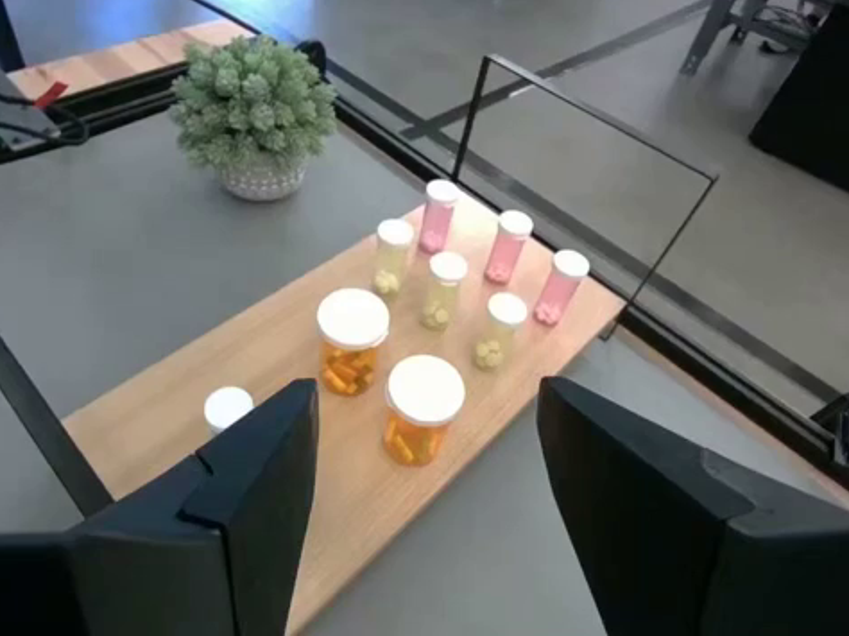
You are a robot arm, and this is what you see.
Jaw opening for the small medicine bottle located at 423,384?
3.8 cm
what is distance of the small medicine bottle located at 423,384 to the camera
33.9 cm
